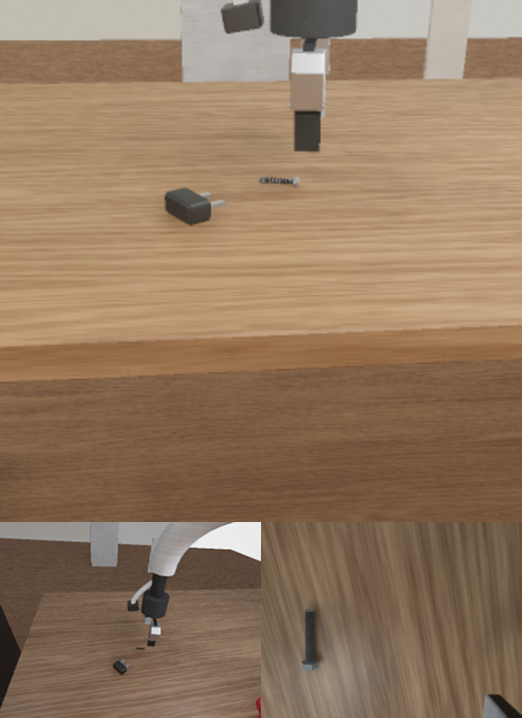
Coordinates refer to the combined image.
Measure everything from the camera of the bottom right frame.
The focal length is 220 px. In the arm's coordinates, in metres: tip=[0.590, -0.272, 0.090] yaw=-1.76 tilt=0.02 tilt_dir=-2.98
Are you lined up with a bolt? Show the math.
Bolt: pixel (310, 642)
Where the gripper would land: (373, 676)
Offset right in the picture ≈ -0.037 m
Offset up in the picture ≈ 0.025 m
Picture right, in the arm's axes = (cos(yaw), sin(yaw)) = (cos(-1.76), sin(-1.76)) = (-0.188, -0.982)
Picture up, in the arm's axes = (-sin(yaw), cos(yaw)) = (0.982, -0.188)
Move = offset right × picture right + offset up × picture up = -0.037 × (-0.188, -0.982) + 0.025 × (0.982, -0.188) = (0.032, 0.032) m
New position = tip + move = (0.590, -0.272) + (0.032, 0.032) = (0.622, -0.240) m
Distance to move = √(0.032² + 0.032²) = 0.045 m
Lined up (within 0.02 m)? 0.045 ≥ 0.02, so no
